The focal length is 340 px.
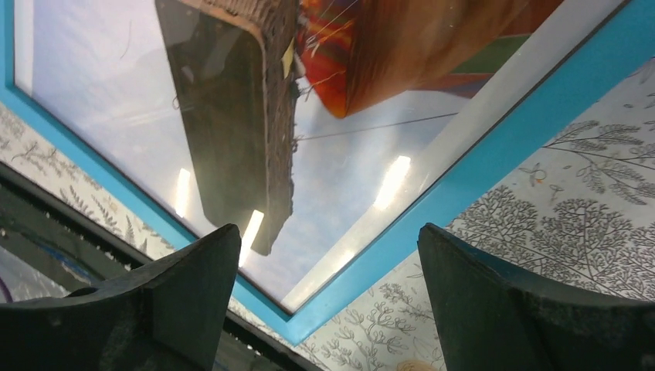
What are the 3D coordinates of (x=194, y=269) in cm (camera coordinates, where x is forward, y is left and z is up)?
(10.0, 4.1, -2.4)

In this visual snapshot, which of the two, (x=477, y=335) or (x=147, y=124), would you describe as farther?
(x=147, y=124)

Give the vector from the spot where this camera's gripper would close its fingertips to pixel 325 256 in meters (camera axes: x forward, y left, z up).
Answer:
(0.095, 0.003, -0.031)

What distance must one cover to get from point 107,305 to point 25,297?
61.2 centimetres

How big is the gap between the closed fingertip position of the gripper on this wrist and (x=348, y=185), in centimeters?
6.5

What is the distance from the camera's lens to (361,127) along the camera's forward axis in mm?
187

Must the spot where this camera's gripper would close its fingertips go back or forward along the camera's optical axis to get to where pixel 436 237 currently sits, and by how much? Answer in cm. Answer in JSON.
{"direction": "back", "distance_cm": 2.5}

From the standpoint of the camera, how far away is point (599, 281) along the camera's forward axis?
0.184 meters

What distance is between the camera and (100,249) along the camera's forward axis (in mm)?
362

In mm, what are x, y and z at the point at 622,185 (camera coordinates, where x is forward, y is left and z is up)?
(160, -142, 2)

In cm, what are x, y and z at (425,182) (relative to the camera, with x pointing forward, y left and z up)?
(19.3, -5.4, 0.4)

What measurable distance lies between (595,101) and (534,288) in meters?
0.120

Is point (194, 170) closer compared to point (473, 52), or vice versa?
point (473, 52)

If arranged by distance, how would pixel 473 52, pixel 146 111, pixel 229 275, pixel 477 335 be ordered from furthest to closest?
pixel 146 111, pixel 473 52, pixel 229 275, pixel 477 335

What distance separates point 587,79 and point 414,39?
0.254 feet

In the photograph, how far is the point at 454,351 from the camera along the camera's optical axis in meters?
0.107

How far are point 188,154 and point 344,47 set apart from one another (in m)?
0.138

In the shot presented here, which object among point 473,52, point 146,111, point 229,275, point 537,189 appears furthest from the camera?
point 146,111

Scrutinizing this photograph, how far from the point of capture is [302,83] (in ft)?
0.612

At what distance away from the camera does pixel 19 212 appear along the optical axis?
1.278 ft

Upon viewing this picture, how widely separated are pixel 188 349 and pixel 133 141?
0.213m

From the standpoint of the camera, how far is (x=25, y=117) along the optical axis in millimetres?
281

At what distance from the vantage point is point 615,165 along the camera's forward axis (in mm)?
158

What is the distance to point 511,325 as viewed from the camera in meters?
0.072

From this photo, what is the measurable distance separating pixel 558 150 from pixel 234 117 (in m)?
0.183

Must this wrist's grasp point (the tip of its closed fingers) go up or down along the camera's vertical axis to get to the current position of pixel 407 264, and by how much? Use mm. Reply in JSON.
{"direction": "down", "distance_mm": 33}

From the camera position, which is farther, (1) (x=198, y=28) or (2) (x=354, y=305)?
(2) (x=354, y=305)
